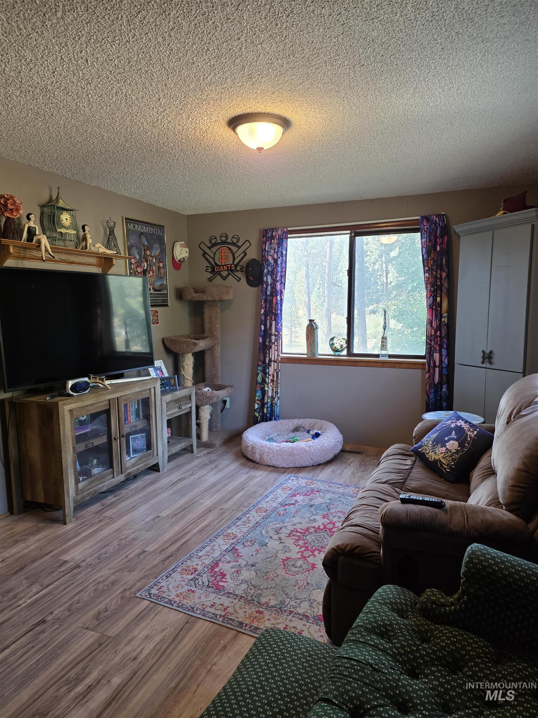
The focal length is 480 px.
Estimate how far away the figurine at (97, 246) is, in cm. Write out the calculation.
Edge pixels: (78, 248), (117, 253)
Real size ≈ 30.7 cm
Apparent size = sqrt((117 - 78)^2 + (253 - 248)^2) = 39 px
Distance = focal length * real size / apparent size = 480 * 30.7 / 39 = 377.8 cm
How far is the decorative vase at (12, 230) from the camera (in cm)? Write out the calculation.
Edge pixels: (10, 217), (10, 240)
Real size ≈ 14.7 cm
Apparent size = 240 - 217 = 23 px
Distance = focal length * real size / apparent size = 480 * 14.7 / 23 = 306.8 cm
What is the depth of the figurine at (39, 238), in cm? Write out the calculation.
Edge pixels: (29, 213), (53, 258)
Real size ≈ 33.8 cm
Apparent size = sqrt((53 - 29)^2 + (258 - 213)^2) = 51 px
Distance = focal length * real size / apparent size = 480 * 33.8 / 51 = 318.1 cm
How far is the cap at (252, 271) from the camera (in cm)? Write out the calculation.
Edge pixels: (253, 258), (253, 287)
Real size ≈ 29.6 cm
Apparent size = 287 - 258 = 29 px
Distance = focal length * real size / apparent size = 480 * 29.6 / 29 = 489.9 cm
